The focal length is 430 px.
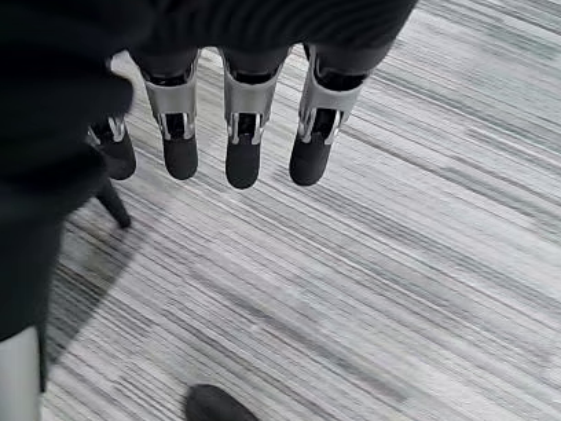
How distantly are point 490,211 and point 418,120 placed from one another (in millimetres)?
177

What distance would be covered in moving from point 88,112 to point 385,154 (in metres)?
0.683

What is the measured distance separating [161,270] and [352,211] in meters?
0.292

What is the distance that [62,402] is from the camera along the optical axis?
0.510 meters

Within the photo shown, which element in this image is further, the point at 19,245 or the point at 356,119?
the point at 356,119

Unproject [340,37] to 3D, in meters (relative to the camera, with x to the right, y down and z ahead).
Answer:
(0.010, -0.031, 0.089)

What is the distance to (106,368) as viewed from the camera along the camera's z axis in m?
0.535

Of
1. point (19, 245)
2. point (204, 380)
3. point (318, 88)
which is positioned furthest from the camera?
point (204, 380)

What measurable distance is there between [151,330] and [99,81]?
1.819ft

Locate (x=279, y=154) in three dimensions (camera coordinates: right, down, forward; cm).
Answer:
(-0.3, -8.5, 70.7)

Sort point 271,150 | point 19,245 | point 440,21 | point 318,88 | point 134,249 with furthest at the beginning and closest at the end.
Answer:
point 440,21 > point 271,150 > point 134,249 > point 318,88 > point 19,245

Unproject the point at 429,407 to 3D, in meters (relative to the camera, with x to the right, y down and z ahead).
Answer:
(0.183, 0.245, 0.548)

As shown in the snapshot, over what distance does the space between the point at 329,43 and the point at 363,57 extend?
0.064 feet

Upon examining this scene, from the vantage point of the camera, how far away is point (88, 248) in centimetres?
61.2

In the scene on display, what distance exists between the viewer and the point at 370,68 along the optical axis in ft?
0.386

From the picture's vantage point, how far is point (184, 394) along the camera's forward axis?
528 millimetres

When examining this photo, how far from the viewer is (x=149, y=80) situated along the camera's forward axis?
0.144 m

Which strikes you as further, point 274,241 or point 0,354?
point 274,241

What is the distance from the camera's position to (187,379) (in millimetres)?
538

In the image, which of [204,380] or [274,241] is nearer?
[204,380]

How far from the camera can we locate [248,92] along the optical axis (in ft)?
0.489

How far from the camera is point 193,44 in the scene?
8.3 cm

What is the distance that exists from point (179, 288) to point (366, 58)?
530 millimetres
